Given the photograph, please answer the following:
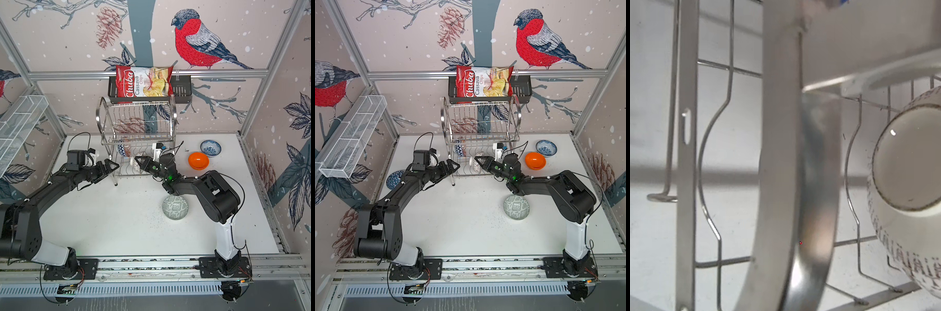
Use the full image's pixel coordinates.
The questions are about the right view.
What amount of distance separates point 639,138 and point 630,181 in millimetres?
21

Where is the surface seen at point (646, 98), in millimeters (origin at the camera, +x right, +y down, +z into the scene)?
(-73, -29, 205)

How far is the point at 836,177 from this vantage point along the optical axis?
74 mm

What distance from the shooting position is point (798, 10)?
6.9 cm

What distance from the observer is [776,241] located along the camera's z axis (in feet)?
0.232

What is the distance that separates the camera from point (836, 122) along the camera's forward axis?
7.4cm

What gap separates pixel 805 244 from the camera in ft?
0.229

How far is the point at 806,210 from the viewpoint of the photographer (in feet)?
0.228

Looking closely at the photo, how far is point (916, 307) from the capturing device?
376 mm

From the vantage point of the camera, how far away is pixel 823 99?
7.2 centimetres

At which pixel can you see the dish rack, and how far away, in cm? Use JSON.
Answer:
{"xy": [793, 203], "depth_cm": 6.9}

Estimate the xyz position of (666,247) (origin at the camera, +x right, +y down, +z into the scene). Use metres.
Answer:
(-0.064, 0.046, 0.207)
